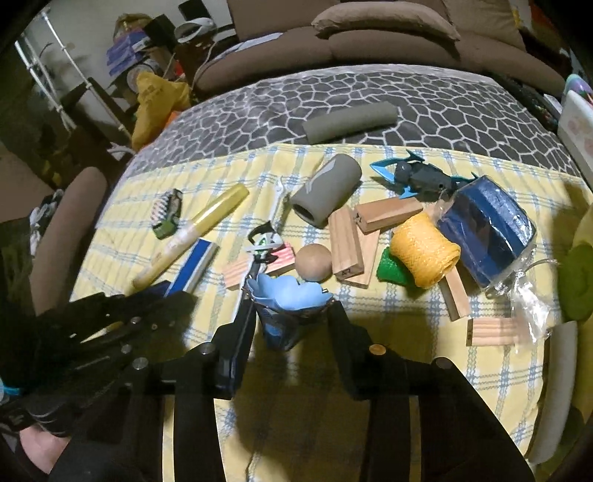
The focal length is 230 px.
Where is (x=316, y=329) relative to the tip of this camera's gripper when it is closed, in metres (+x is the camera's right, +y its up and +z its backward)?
(0.014, -0.014, -0.001)

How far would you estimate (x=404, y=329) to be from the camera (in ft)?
0.38

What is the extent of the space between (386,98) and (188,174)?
273mm

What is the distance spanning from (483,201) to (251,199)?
0.563 ft

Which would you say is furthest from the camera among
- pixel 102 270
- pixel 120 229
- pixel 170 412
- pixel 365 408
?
pixel 120 229

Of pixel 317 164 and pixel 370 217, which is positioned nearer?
pixel 370 217

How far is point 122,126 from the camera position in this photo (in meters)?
0.81

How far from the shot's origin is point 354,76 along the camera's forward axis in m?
0.28

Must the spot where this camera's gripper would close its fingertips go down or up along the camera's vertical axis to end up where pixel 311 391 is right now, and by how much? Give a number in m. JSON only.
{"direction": "down", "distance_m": 0.048}

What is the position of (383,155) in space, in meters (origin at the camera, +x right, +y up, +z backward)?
(0.082, 0.080, -0.181)

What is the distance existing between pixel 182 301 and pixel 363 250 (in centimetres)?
12.9

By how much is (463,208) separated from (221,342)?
135mm

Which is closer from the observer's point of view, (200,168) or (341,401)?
(341,401)

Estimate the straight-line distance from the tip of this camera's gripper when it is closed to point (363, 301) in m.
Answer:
0.04

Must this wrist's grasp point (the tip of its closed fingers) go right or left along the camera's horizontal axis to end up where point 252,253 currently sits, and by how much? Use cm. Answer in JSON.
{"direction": "left", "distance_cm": 2.7}

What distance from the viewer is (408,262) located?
0.10m

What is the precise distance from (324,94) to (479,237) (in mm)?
283

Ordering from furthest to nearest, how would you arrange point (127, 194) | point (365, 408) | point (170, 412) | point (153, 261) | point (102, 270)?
point (127, 194), point (102, 270), point (153, 261), point (170, 412), point (365, 408)

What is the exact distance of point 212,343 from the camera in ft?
0.26

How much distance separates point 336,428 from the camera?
97mm

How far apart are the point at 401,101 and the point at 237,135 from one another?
0.22m

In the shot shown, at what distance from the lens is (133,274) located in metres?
0.20

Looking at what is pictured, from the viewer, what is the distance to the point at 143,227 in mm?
237

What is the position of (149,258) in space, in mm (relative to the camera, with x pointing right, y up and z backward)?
(-147, -13, -205)

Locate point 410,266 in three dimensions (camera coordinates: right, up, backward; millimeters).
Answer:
(57, -10, -99)

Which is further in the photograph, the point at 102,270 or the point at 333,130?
the point at 102,270

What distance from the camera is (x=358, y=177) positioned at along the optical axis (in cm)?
15.9
